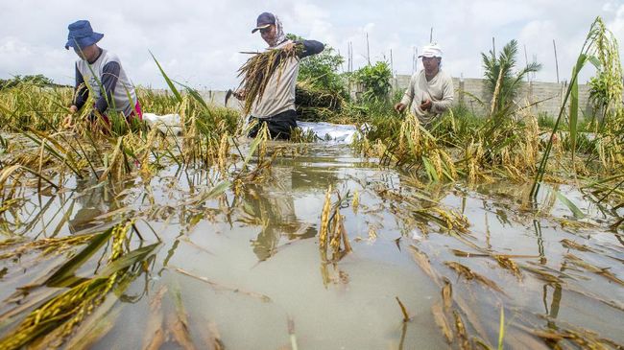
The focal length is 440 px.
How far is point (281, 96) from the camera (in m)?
3.825
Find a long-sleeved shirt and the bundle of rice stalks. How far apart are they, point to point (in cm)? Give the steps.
Long-sleeved shirt: at (283, 82), depth ≈ 376.1 cm
Bundle of rice stalks: at (261, 74), depth ≈ 346.8 cm
Gap across the image ≈ 15.4 cm
Depth gap = 376.1 - 346.8 = 29.3 cm
Total distance = sqrt(gap across the image^2 + depth gap^2) = sqrt(15.4^2 + 29.3^2) = 33.1 cm
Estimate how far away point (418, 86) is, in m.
4.199
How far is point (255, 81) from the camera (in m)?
3.446
